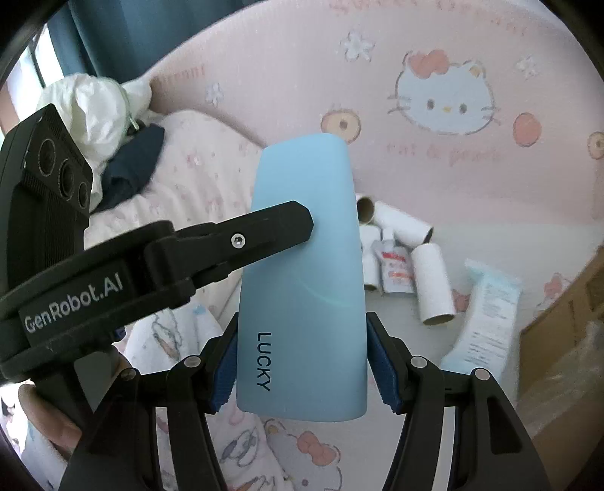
How far away does the spot at pixel [200, 365] sit from the point where this was shot, in inches? No need to be exact. 3 in
Next: the spot at pixel [375, 105] or the spot at pixel [352, 391], which is closer to the camera? the spot at pixel [352, 391]
The spot at pixel [315, 165]: less than 7 in from camera? (Y/N) Y
At what distance from the camera does the spot at pixel [422, 324] appear, in inches? No need to be exact. 10 in
Tell me the distance between the camera and the spot at pixel [372, 338]. I need it in inches. No need to be exact. 4 in
I want to know how far the spot at pixel [400, 76] is from the camera. I need it in inches. No need to be exact. 10 in
I'd like to know the distance between the spot at pixel [400, 76] and the spot at pixel [200, 365]. I need it in inches. No need to be exact. 16 in
